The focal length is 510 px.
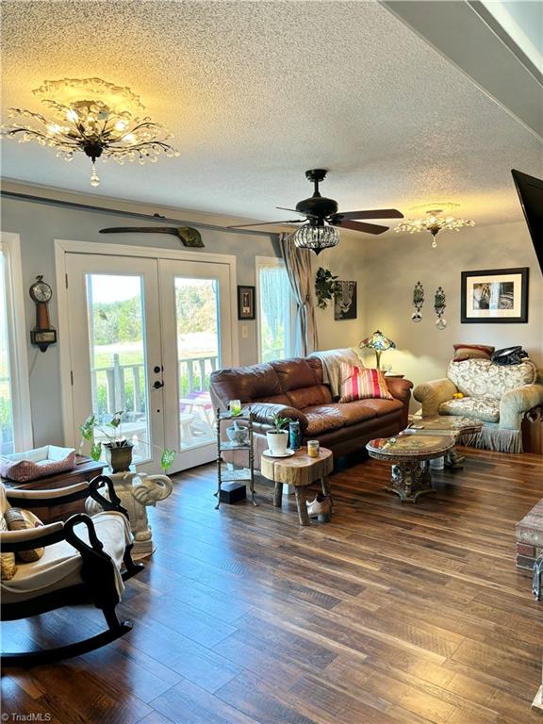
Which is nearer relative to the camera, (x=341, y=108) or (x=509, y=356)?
(x=341, y=108)

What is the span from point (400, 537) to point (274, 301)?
135 inches

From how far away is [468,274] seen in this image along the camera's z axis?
6738 millimetres

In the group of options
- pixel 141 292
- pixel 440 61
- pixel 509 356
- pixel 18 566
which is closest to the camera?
pixel 440 61

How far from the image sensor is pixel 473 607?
2.70 m

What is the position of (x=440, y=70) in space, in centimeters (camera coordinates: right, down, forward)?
(69, -119, 210)

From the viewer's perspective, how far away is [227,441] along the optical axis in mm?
4594

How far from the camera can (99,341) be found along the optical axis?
444cm

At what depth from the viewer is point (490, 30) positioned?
1610mm

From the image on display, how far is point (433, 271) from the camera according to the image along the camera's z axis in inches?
278

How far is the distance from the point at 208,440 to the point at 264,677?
338 centimetres

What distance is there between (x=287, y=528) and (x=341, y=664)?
4.87ft

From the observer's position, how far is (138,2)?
5.27 ft

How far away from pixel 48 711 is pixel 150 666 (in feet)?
1.40

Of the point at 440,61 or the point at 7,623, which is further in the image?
the point at 7,623

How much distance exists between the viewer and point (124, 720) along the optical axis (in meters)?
2.00

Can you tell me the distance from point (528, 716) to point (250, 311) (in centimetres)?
451

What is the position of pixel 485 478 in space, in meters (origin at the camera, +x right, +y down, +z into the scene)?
(1.98, 1.08, 4.75)

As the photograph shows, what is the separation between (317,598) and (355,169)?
110 inches

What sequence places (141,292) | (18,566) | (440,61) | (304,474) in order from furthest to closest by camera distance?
1. (141,292)
2. (304,474)
3. (18,566)
4. (440,61)

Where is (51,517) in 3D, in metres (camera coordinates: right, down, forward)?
(-1.41, 0.99, 3.29)

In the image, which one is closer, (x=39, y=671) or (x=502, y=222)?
(x=39, y=671)

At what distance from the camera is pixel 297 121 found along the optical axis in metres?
2.64
